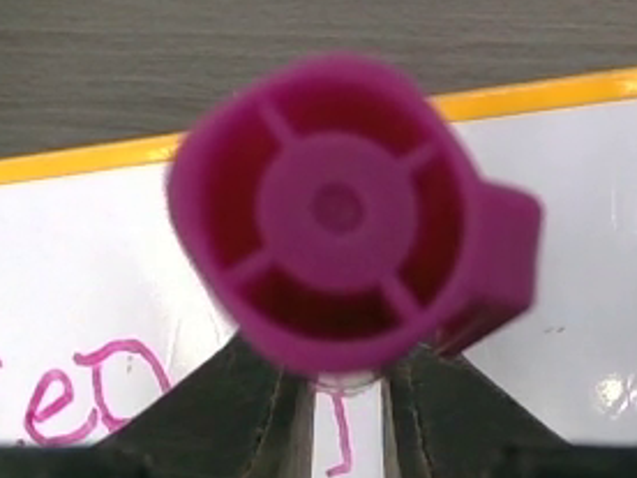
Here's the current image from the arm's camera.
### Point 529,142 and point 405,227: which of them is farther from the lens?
point 529,142

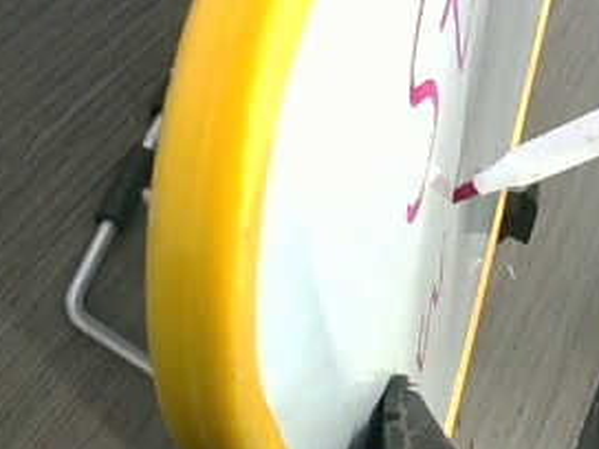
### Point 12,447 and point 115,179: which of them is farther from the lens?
point 115,179

